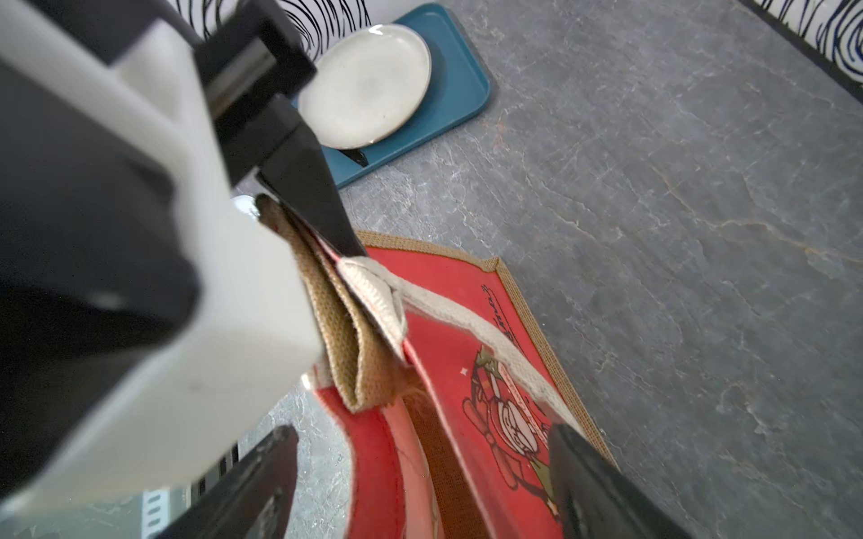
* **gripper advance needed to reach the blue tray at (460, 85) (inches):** 15.9
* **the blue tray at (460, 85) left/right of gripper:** right
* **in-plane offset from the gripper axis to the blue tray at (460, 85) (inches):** 1.8 right, then 4.4 up
